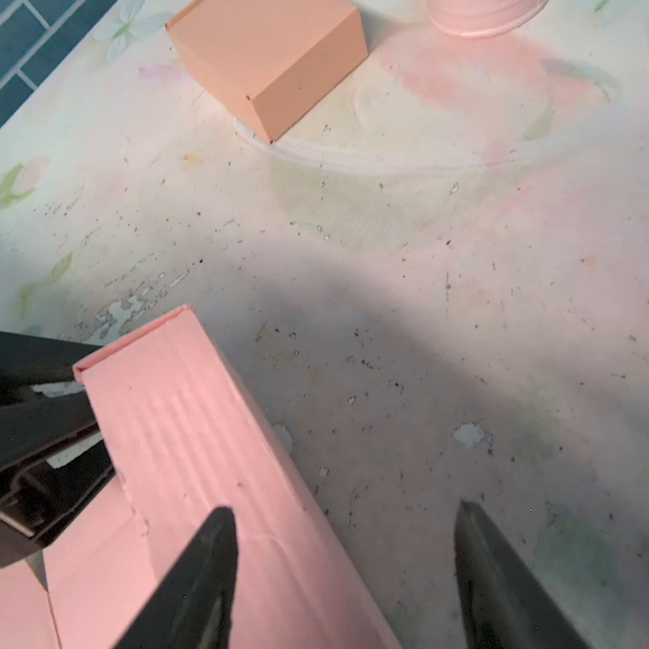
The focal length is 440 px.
Question: As seen in the frame, on which horizontal side of the peach box near (268, 38) are the fingertips?
Answer: right

Question: Would a 17 inches forward shift leave the gripper's fingertips short of the peach box near (268, 38)? (yes/no)
Answer: No

